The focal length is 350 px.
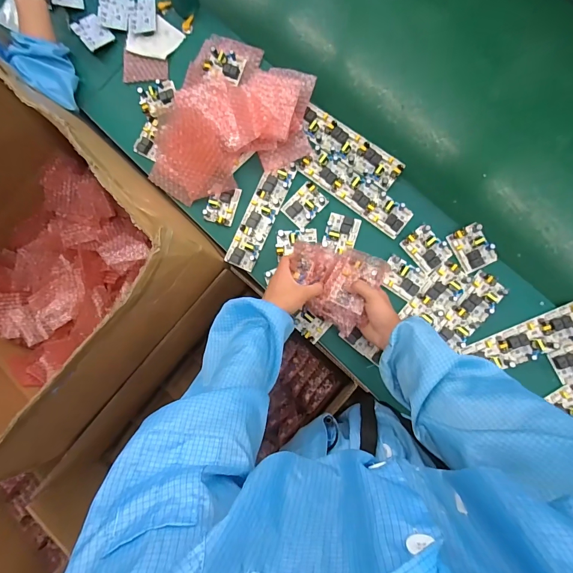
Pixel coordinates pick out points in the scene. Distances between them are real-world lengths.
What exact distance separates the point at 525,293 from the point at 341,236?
1.158 ft

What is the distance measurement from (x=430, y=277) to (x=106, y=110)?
0.808 metres

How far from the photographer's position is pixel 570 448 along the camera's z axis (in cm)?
30.6

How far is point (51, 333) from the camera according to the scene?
0.916 meters

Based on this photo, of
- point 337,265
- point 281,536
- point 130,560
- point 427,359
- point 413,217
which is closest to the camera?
point 130,560

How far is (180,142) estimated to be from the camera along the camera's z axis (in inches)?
27.17

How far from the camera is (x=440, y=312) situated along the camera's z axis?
2.186 feet

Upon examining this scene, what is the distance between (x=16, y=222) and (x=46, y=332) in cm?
30.0

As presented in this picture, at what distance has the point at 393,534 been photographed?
0.803 feet

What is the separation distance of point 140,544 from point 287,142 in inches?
26.33

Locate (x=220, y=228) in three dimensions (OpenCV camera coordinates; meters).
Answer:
(-0.139, -0.123, 0.748)

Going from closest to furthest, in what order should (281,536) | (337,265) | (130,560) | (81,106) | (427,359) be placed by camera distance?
(130,560) → (281,536) → (427,359) → (337,265) → (81,106)

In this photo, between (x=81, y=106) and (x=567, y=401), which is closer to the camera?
(x=567, y=401)

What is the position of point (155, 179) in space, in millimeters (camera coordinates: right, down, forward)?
(-273, -222, 738)

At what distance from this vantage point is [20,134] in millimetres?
768

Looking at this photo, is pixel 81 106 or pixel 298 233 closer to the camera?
pixel 298 233

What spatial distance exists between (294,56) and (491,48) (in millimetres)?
416

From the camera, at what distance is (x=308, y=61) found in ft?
2.588

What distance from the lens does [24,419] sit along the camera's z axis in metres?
0.534

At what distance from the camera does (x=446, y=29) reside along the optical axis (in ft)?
2.607

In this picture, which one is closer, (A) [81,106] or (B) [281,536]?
(B) [281,536]

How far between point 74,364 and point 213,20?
2.520 ft

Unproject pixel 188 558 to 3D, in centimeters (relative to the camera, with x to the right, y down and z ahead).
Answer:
(-6.3, 17.5, 22.7)
